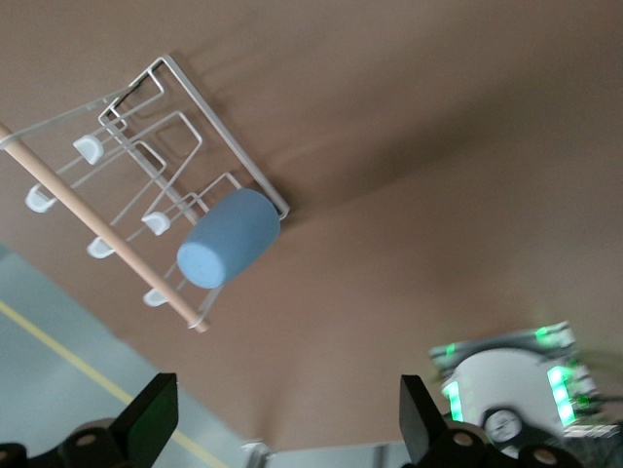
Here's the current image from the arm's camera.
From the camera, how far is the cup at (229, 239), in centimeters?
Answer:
The camera is 38 centimeters from the cup at (229, 239).
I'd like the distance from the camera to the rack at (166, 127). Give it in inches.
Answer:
Roughly 18 inches.
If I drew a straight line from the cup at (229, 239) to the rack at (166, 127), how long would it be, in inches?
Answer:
Looks like 7 inches.
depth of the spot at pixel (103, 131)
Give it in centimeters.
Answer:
The depth is 47 centimeters.
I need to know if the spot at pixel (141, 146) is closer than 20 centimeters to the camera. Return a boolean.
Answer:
False
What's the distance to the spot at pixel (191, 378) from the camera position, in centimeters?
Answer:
Its depth is about 81 centimeters.
